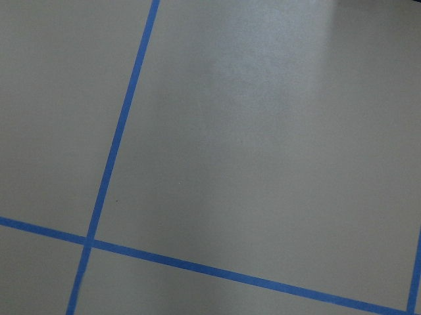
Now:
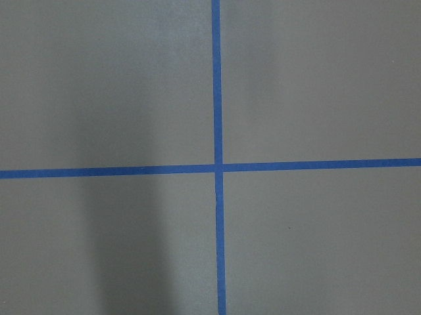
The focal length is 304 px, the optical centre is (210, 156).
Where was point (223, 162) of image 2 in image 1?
[414, 311]
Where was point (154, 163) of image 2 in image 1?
[345, 295]
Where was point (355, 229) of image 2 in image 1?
out of view
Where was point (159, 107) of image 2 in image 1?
[362, 241]
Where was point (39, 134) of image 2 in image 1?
[242, 237]
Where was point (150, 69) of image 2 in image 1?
[362, 202]
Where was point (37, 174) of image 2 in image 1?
[230, 276]
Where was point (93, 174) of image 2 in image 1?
[283, 290]
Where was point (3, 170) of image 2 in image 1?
[199, 263]
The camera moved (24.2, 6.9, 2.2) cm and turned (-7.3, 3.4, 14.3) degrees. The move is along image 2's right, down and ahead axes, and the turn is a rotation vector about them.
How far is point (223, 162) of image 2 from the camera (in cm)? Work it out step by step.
Same point in image 1: (414, 311)
Lens distortion: small
Without the rotation = (414, 311) rotated by (7.3, -3.4, -14.3) degrees = (405, 213)
Shift in x = 405 - 223 = 182 px
Pixels from centre = 405 - 210 = 195 px
Depth = (focal length × move right - pixels from centre × move ahead) / shift = (304 × 24.2 - 195 × 2.2) / 182 = (7356.8 - 429) / 182 = 6927.8 / 182 = 38.1 cm
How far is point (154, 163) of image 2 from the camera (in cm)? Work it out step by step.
Same point in image 1: (345, 295)
Lens distortion: small
Without the rotation = (345, 295) rotated by (7.3, -3.4, -14.3) degrees = (342, 216)
Shift in x = 342 - 154 = 188 px
Pixels from centre = 342 - 210 = 132 px
Depth = (focal length × move right - pixels from centre × move ahead) / shift = (304 × 24.2 - 132 × 2.2) / 188 = (7356.8 - 290.4) / 188 = 7066.4 / 188 = 37.6 cm
